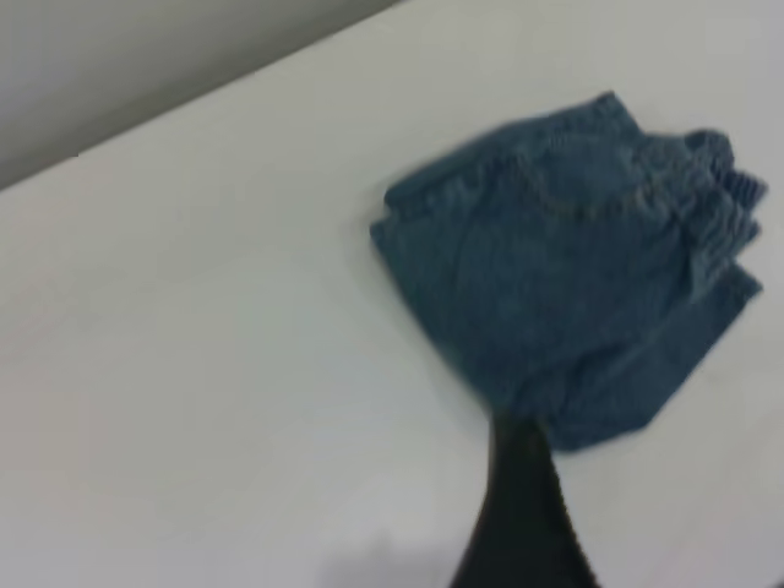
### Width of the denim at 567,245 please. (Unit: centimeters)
That'd be about 28.8 cm.

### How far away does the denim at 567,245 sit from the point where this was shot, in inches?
22.8 in from the camera.

